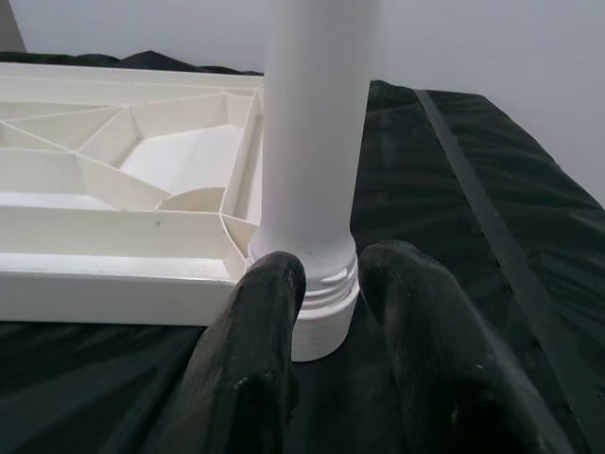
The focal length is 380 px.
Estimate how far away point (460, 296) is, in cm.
6.8
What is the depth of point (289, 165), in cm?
12.1
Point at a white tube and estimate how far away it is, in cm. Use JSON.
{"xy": [319, 40], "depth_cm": 10.0}
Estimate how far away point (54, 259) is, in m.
0.19
